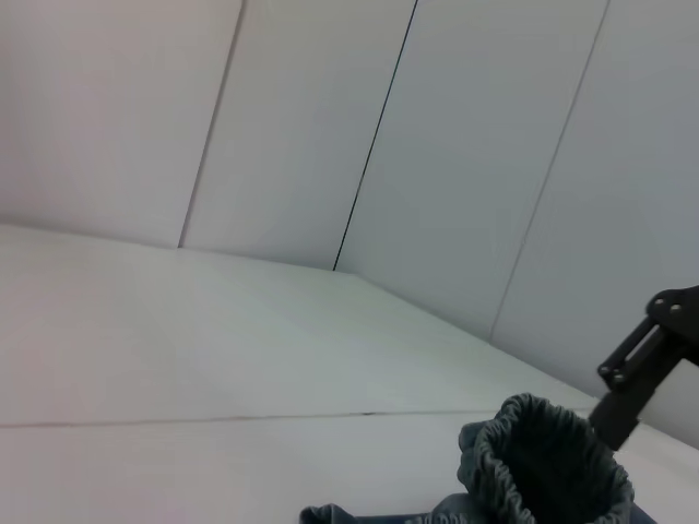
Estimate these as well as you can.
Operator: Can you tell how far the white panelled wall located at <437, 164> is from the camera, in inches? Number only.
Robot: 47.9
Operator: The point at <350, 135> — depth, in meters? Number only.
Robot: 1.251
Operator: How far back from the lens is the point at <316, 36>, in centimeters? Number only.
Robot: 113.6
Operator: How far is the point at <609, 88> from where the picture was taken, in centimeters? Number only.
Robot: 101.7
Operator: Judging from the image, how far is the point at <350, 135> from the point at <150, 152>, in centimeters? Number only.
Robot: 39.3
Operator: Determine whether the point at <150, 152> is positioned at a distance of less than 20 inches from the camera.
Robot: no
